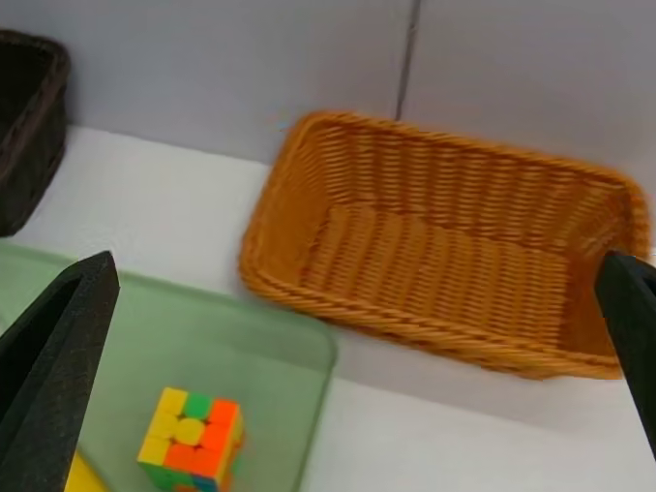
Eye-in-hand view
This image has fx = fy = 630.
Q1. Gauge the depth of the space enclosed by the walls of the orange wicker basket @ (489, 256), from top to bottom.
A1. 0.080 m.

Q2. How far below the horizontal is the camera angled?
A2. 52°.

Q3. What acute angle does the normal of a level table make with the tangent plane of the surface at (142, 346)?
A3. 89°.

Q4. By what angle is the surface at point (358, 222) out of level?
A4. 1°.

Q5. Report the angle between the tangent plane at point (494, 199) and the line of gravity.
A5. 14°.

